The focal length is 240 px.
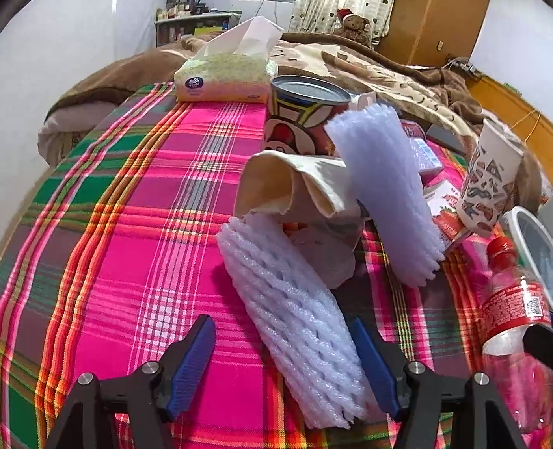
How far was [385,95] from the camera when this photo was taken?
1.794ft

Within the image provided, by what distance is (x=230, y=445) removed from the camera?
0.075m

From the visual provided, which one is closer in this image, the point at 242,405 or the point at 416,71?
the point at 242,405

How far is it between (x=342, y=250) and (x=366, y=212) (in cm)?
4.6

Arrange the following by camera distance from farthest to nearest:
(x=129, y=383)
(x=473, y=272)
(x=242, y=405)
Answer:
1. (x=473, y=272)
2. (x=242, y=405)
3. (x=129, y=383)

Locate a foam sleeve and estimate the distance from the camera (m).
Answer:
(293,318), 0.098 m

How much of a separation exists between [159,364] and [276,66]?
0.383 meters

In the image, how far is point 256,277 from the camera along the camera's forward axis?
11.0 cm

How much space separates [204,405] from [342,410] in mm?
64

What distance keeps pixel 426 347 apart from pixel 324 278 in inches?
3.24

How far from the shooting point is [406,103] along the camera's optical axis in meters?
0.551

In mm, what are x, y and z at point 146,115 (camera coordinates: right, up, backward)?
(-170, 148, -264)

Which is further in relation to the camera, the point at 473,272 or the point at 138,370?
the point at 473,272

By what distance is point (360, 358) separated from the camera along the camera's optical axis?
3.47 inches

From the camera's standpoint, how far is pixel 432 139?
331 millimetres

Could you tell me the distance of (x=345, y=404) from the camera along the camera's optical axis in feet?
0.246

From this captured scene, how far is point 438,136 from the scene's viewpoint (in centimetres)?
33.8

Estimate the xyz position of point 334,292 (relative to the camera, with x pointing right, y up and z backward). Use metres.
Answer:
(0.034, -0.040, -0.138)
